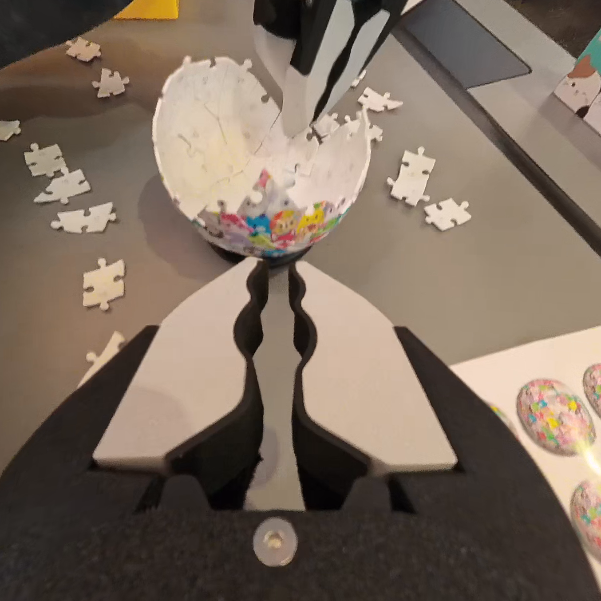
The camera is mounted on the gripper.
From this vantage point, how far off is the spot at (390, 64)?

approx. 38.7 centimetres

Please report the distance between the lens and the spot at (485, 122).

approx. 35.9 centimetres

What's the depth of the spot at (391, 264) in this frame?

approx. 27.6 centimetres

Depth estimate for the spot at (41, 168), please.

approx. 27.8 centimetres

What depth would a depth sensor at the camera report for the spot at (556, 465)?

approx. 22.5 centimetres

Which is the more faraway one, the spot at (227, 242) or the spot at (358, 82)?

the spot at (358, 82)

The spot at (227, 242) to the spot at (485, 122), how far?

approx. 30.7 centimetres

